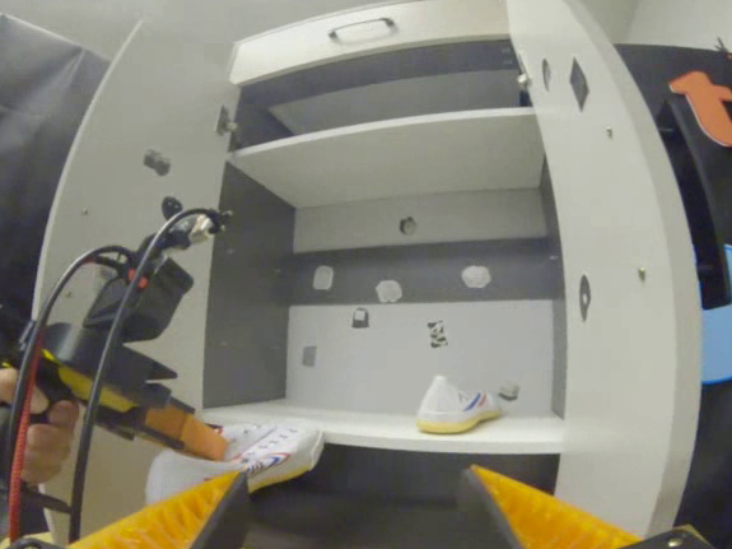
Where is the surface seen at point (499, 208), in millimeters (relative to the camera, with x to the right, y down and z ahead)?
(251, -144, 731)

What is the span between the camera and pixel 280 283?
0.751 m

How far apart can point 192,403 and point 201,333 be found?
0.109 metres

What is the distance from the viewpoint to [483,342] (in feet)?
2.298

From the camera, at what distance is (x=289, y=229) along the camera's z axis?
31.35 inches

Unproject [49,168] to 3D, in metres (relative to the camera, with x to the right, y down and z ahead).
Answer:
(-0.727, -0.301, 0.709)

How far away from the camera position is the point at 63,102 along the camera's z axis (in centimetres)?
71.3

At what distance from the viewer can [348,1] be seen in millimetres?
1257

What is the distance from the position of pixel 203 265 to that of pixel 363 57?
0.443 metres

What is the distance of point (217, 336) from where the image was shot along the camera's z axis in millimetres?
554

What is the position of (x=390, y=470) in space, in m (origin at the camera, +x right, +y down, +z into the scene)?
(0.045, 0.384, 0.630)

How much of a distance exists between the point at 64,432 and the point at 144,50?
1.737ft

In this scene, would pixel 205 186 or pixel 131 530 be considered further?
pixel 205 186

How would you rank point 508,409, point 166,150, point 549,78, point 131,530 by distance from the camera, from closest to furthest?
point 131,530
point 549,78
point 166,150
point 508,409

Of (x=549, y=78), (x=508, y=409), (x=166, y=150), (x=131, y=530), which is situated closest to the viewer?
(x=131, y=530)

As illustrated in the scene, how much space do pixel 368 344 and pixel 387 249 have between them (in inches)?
8.23

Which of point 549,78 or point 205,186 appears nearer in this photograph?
point 549,78

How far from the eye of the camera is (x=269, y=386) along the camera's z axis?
0.695m

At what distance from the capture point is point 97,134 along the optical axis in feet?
1.207

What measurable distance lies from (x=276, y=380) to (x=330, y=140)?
48.7 cm

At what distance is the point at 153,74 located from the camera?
1.444 feet

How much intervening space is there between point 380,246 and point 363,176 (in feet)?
0.538

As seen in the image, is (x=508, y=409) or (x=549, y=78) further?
(x=508, y=409)
